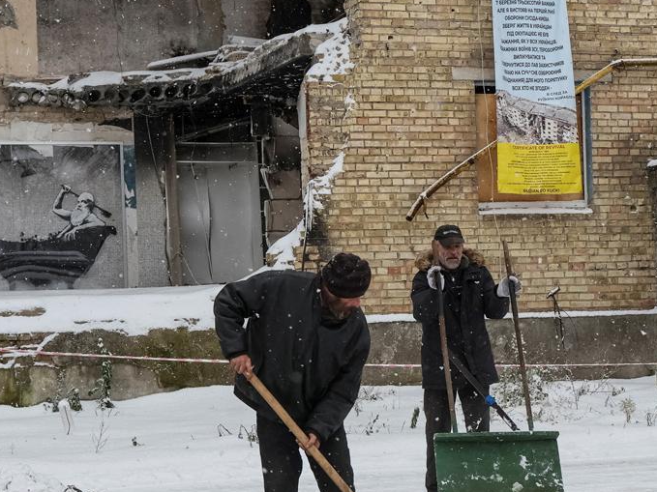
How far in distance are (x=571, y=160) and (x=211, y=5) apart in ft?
18.9

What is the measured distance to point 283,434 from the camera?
546cm

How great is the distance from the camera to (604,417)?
37.0 ft

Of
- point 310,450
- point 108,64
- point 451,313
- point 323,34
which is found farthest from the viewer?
point 108,64

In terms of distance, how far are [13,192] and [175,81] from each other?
275cm

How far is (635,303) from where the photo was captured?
1383 cm

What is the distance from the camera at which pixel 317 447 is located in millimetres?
5472

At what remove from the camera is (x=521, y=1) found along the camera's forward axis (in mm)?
13458

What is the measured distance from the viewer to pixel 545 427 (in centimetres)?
1047

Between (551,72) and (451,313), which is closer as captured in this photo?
(451,313)

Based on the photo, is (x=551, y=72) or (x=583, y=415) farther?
(x=551, y=72)

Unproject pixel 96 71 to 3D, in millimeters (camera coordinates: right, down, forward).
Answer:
(-3168, -2388, 15915)

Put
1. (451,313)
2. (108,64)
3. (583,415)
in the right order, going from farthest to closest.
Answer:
(108,64)
(583,415)
(451,313)

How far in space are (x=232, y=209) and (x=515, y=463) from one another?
10558mm

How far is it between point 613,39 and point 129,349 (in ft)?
22.0

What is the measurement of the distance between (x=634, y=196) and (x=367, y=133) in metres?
3.35

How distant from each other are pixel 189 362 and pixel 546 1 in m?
5.80

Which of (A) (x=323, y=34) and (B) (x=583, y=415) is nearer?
(B) (x=583, y=415)

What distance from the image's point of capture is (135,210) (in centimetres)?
1611

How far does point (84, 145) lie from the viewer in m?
15.9

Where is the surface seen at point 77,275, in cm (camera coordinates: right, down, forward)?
(-342, 41, 1584)

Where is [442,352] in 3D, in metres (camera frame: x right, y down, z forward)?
(0.69, 0.65, 7.08)

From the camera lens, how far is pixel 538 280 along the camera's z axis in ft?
44.4
